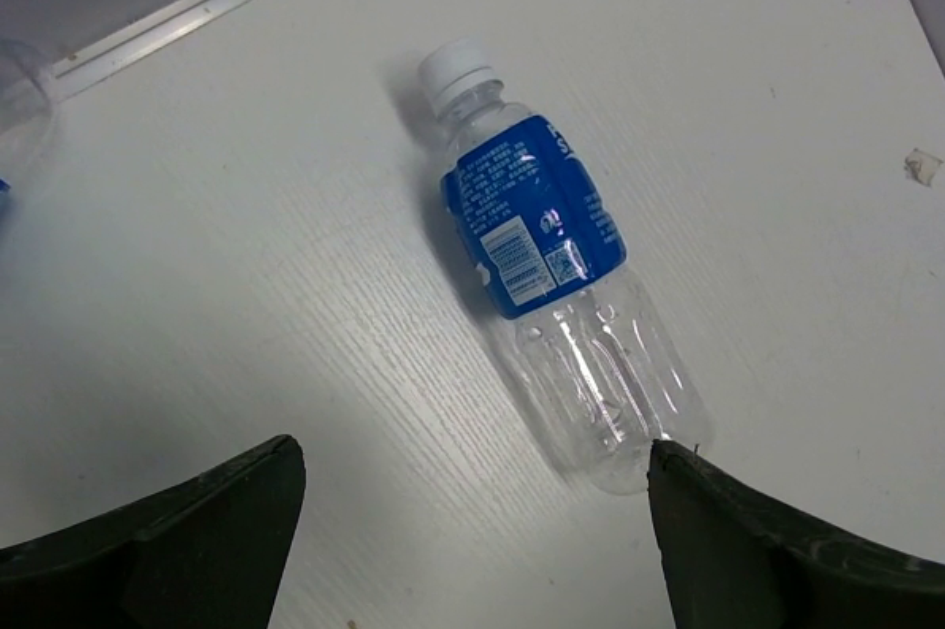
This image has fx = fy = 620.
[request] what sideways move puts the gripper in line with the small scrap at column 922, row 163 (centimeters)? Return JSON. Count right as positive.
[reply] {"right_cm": 27.8}
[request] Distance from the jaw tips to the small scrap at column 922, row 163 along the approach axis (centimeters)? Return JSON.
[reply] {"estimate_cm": 28.0}
